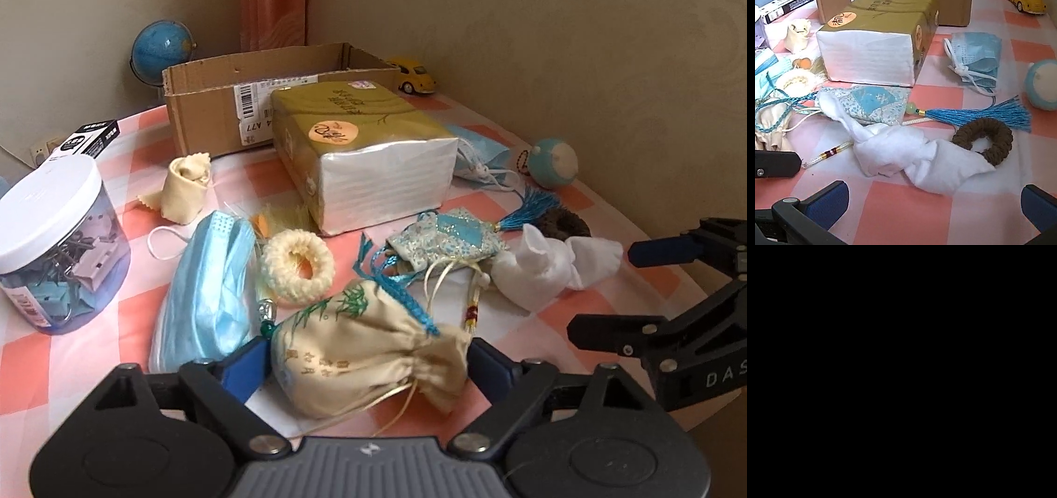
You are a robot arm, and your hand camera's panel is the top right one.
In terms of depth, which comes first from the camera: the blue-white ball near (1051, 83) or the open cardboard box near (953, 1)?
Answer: the blue-white ball
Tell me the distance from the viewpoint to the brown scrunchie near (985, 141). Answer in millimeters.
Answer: 199mm
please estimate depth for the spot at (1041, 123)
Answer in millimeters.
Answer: 209mm
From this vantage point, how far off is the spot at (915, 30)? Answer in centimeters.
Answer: 22.8cm
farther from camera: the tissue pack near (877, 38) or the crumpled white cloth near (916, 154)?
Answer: the tissue pack
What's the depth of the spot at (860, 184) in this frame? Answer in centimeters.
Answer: 18.3cm
